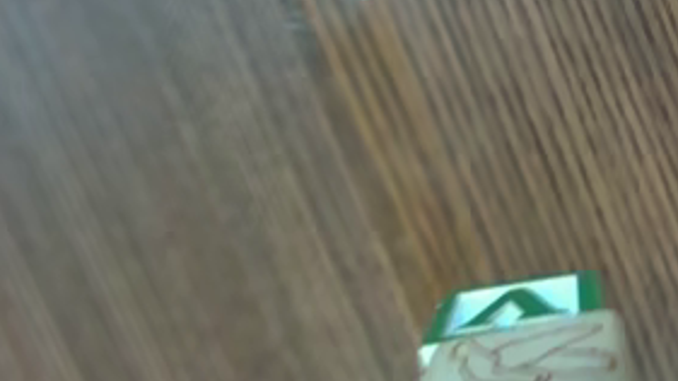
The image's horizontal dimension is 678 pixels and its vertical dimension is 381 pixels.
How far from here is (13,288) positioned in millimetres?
177

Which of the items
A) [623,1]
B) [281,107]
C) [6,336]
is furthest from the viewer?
[6,336]

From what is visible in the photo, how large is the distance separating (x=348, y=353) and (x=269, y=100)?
0.172ft

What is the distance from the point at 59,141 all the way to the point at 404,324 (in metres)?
0.078

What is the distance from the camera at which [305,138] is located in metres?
0.153

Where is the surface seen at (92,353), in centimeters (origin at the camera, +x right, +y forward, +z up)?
(-5.1, 17.5, -3.5)

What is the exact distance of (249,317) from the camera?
0.163m

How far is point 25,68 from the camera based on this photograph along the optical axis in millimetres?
167

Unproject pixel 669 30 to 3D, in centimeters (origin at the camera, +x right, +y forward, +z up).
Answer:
(5.8, 13.1, 2.8)

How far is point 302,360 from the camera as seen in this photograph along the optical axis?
16.2cm

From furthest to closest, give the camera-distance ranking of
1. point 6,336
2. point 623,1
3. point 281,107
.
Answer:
1. point 6,336
2. point 281,107
3. point 623,1

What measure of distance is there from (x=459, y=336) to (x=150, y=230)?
0.072 metres

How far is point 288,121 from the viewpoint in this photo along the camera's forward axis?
15.4 centimetres

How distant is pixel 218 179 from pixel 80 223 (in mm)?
32

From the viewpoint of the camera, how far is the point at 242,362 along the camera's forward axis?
0.166m

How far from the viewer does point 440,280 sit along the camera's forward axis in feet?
0.495

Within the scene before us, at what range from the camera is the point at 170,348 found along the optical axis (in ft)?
0.557

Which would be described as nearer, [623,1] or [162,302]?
[623,1]

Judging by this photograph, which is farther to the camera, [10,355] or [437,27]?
[10,355]

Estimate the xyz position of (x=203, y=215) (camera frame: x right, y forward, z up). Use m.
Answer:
(-0.026, 0.162, -0.005)

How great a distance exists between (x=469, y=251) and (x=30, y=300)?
9.4 centimetres

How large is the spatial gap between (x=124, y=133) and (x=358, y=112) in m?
0.048

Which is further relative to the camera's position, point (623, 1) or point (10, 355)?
point (10, 355)
